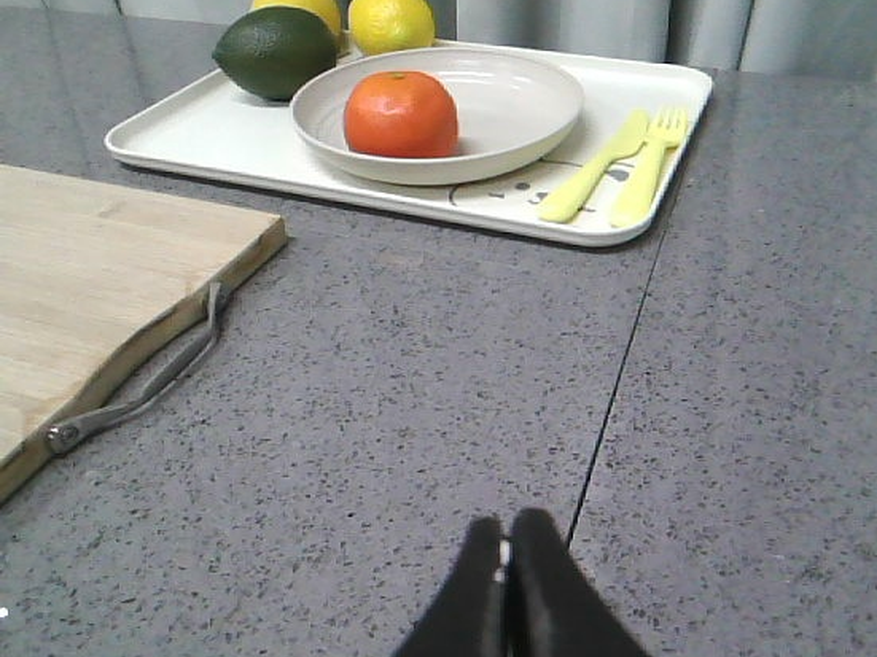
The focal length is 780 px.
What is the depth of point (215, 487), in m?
0.311
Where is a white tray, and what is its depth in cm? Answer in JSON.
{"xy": [214, 131], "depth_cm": 56.9}
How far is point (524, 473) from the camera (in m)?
0.314
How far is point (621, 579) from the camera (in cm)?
27.6
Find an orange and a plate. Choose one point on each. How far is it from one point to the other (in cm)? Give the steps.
Orange: at (398, 113), depth ~ 46.7 cm
Plate: at (518, 105), depth ~ 60.1 cm
Difference across the image ~ 8.7 cm
Depth difference = 60.1 - 46.7 = 13.4 cm
Distance = sqrt(difference across the image**2 + depth difference**2) = sqrt(8.7**2 + 13.4**2) = 16.0 cm
